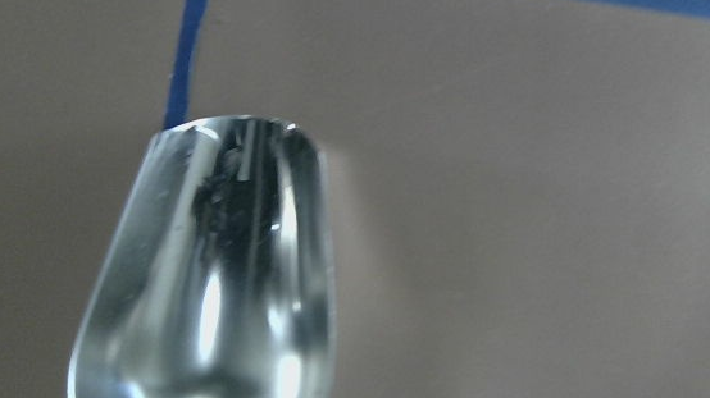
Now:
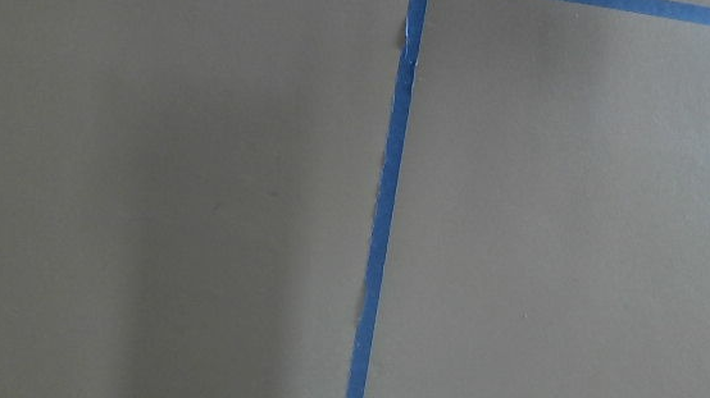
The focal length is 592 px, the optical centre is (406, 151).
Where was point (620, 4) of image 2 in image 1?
out of view
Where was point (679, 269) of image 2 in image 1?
out of view
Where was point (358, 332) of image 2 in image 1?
out of view
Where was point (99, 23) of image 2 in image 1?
[702, 147]
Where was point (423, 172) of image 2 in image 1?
out of view
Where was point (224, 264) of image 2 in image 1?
out of view
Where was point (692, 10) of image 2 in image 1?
out of view
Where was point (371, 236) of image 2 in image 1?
out of view
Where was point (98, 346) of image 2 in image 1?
out of view
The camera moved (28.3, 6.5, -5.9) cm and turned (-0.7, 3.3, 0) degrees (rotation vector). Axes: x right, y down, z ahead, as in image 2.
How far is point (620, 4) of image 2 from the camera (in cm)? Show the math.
Same point in image 1: out of view, so can't triangulate
Estimated depth ~ 33.8 cm
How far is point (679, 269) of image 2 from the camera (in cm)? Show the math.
Same point in image 1: out of view, so can't triangulate
Estimated depth ~ 34.4 cm
